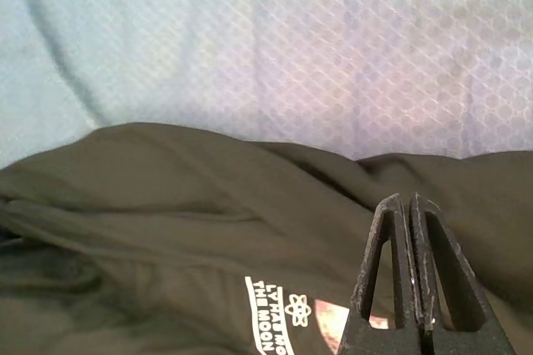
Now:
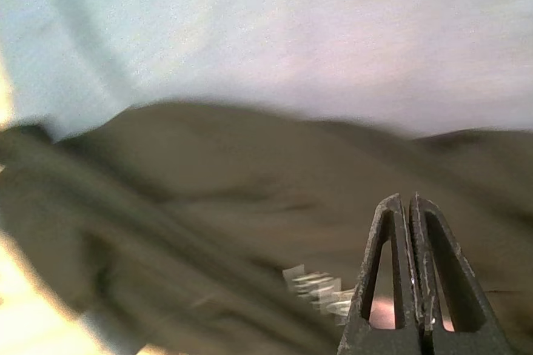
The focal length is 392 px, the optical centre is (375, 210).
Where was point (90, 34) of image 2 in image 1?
[66, 59]
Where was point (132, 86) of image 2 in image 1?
[103, 108]
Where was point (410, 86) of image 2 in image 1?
[348, 117]
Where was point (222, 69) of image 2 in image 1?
[187, 96]
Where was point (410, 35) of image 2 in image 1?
[348, 73]
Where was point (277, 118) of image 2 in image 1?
[230, 141]
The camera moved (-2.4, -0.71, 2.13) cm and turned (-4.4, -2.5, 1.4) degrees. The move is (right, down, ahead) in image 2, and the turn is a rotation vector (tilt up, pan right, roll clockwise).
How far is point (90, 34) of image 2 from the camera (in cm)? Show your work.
In image 1: (66, 59)
Lens distortion: small
Without the rotation = (66, 59) rotated by (4.4, 2.5, -1.4) degrees = (80, 37)
Disparity in x = 80 − 90 = -10 px
Pixels from centre = 80 − 375 = -295 px
Depth = (focal length × move right − pixels from centre × move ahead) ÷ disparity = (392 × (-2.4) − (-295) × 2.13) ÷ (-10) = (-940.8 − (-628.35)) ÷ (-10) = -312.45 ÷ (-10) = 31.2 cm
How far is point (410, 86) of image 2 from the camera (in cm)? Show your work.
In image 1: (348, 117)
Lens distortion: small
Without the rotation = (348, 117) rotated by (4.4, 2.5, -1.4) degrees = (362, 85)
Disparity in x = 362 − 410 = -48 px
Pixels from centre = 362 − 375 = -13 px
Depth = (focal length × move right − pixels from centre × move ahead) ÷ disparity = (392 × (-2.4) − (-13) × 2.13) ÷ (-48) = (-940.8 − (-27.69)) ÷ (-48) = -913.11 ÷ (-48) = 19.0 cm
